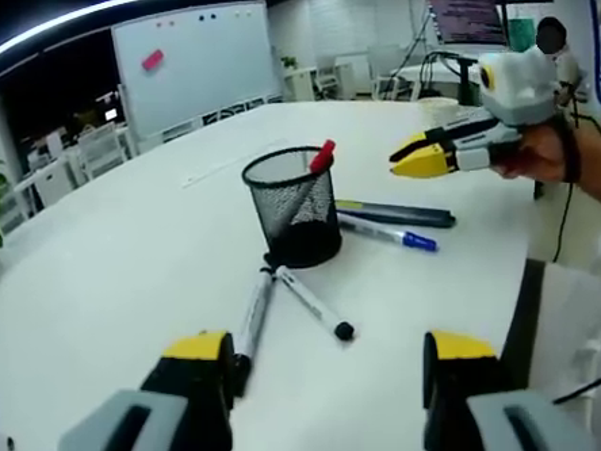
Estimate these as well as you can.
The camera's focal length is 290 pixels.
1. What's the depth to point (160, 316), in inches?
10.3 inches.
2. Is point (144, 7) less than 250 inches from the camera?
Yep.
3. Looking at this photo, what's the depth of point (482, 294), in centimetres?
20.1 centimetres.
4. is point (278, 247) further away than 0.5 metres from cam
Nope.
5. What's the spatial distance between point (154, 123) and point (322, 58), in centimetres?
503.6 centimetres.
